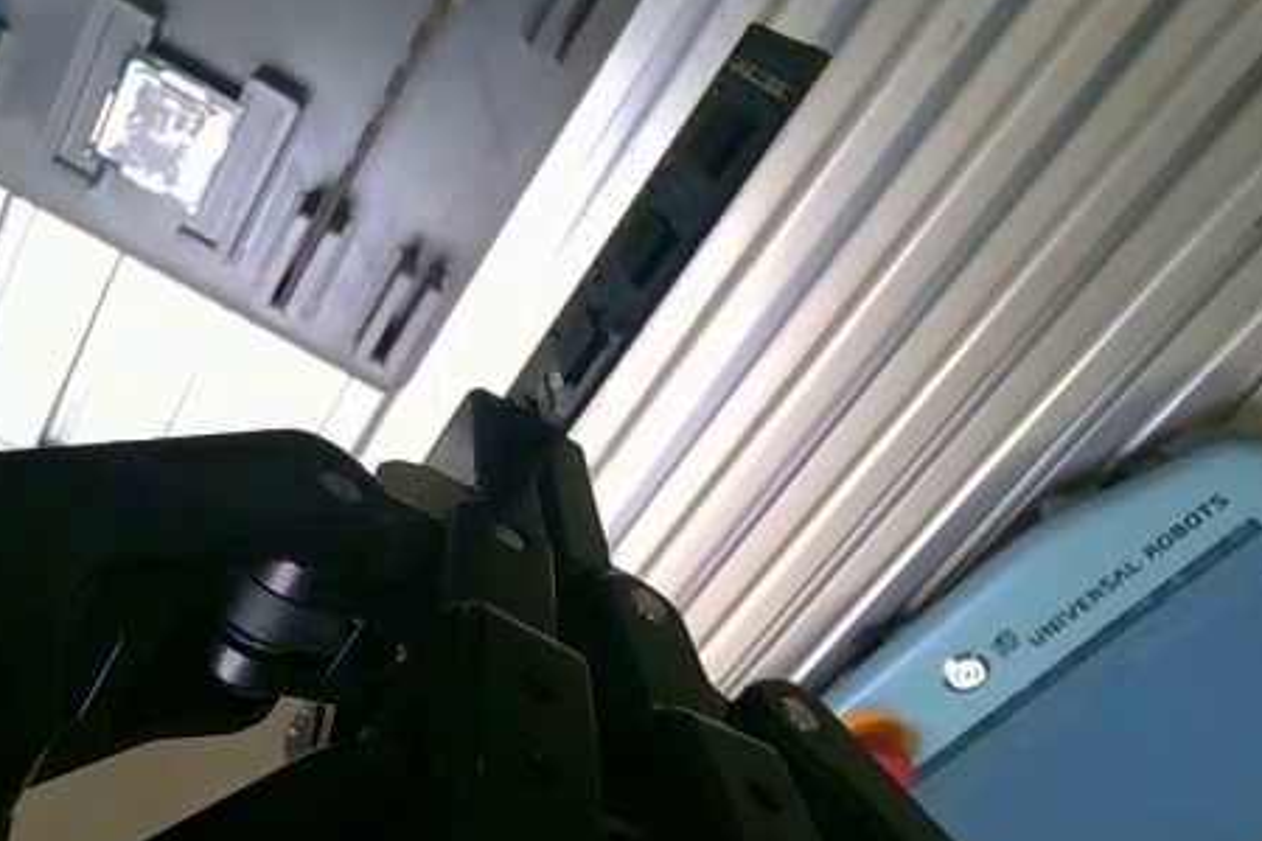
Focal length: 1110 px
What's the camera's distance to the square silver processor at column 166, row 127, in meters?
0.33 meters from the camera.
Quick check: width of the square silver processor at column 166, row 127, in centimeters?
Looks like 4 centimeters.
